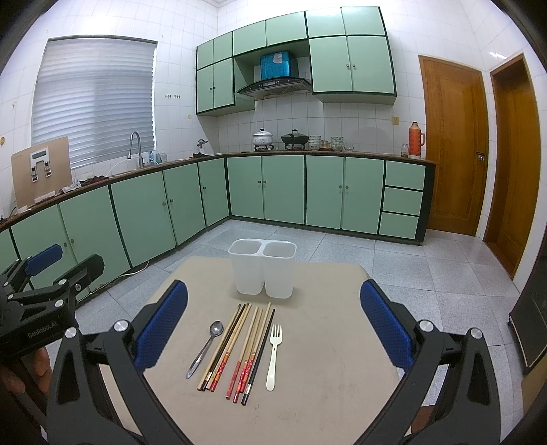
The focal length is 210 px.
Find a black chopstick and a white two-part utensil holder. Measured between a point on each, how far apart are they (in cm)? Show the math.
Black chopstick: at (257, 362), depth ≈ 31.8 cm
White two-part utensil holder: at (259, 262), depth ≈ 45.7 cm
Offset in the image plane ≈ 16.5 cm
Depth offset = 45.7 - 31.8 = 13.9 cm
Total distance = sqrt(offset in the image plane^2 + depth offset^2) = sqrt(16.5^2 + 13.9^2) = 21.6 cm
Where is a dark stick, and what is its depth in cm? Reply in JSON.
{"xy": [226, 339], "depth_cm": 37.0}
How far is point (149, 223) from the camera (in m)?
1.48
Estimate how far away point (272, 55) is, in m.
1.76
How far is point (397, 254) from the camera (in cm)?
153.1
